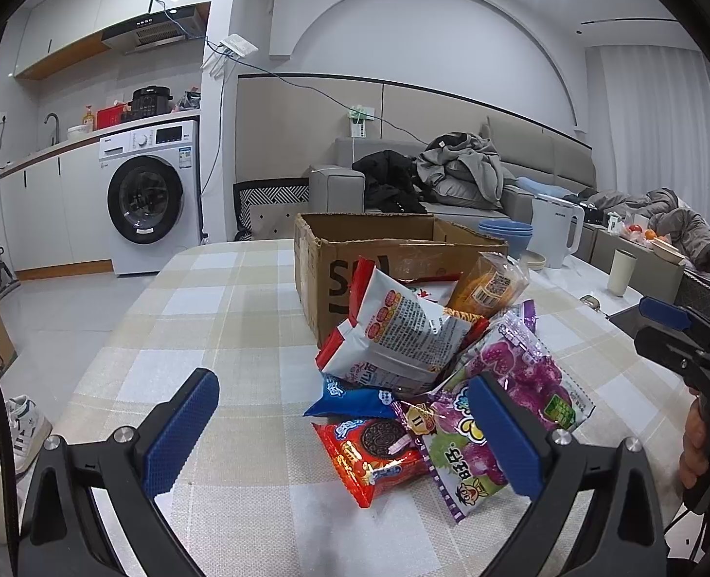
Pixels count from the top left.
(1) Who's closer to the camera, the white-red chip bag at pixel (400,335) or the purple candy bag at pixel (536,383)?
Solution: the purple candy bag
(2) How long would a straight line from the spot at pixel (143,188) to the red Oreo packet at pixel (376,452) be? (Unit: mm) No need to be exact.
Solution: 1999 millimetres
(3) Depth of the spot at pixel (440,475) from the viewer? (Unit: mm) No need to be exact.
Solution: 152 millimetres
(4) in the picture how much farther away the spot at pixel (143,188) is than the spot at pixel (196,332)
(Unit: mm) No need to be exact.
Solution: 1148 millimetres
(5) Estimate how far from the lens the washing machine at pixel (152,204) is. (Unit: mm) No need to be exact.
Solution: 1508 millimetres
(6) Which sits closer to the camera, the spot at pixel (288,94) or the red Oreo packet at pixel (376,452), in this frame?
Solution: the red Oreo packet at pixel (376,452)
